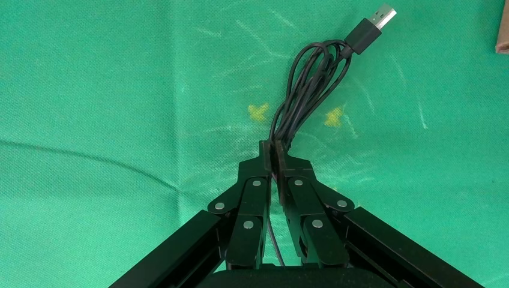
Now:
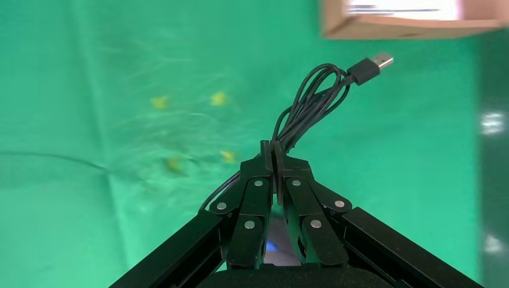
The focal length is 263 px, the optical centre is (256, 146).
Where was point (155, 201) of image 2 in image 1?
hidden
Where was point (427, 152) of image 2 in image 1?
out of view
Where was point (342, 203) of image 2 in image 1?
on the gripper
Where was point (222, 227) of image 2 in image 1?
on the gripper
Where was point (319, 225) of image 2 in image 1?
on the gripper
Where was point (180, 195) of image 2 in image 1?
hidden
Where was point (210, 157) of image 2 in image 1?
hidden
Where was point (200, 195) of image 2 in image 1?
hidden
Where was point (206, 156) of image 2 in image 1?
hidden
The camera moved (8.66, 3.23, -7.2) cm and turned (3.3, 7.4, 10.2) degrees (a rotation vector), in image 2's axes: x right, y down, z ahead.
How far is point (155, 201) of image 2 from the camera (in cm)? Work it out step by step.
Same point in image 1: hidden, so can't triangulate
Depth by eye ≈ 27.7 cm
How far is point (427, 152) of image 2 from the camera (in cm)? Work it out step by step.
Same point in image 1: out of view, so can't triangulate
Depth by eye ≈ 34.1 cm
